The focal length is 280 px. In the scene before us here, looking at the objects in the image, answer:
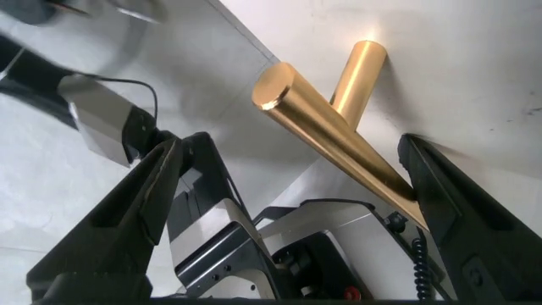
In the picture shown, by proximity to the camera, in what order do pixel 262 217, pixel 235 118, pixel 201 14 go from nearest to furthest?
pixel 201 14
pixel 235 118
pixel 262 217

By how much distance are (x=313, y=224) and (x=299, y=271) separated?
153 millimetres

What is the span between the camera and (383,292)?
63.6 centimetres

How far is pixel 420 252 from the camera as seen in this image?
2.049 ft

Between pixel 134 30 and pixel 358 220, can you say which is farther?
pixel 358 220

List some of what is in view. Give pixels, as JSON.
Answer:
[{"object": "bar", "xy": [340, 145]}]

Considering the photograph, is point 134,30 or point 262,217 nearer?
point 134,30

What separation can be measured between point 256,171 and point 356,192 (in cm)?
31.4

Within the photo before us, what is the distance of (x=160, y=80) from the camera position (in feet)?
2.00

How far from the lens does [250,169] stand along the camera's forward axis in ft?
2.88

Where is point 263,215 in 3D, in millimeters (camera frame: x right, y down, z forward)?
(-24, 232, 1002)

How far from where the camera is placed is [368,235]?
0.71 metres

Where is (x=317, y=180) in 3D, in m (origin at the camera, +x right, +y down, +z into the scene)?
(0.153, 0.093, 0.905)

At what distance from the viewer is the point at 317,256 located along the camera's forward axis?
743 millimetres

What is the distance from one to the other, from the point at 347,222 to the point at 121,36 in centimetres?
70.0

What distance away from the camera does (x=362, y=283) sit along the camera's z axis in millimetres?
676

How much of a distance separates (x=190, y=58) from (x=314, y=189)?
1.797ft

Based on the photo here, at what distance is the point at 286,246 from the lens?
0.79 metres
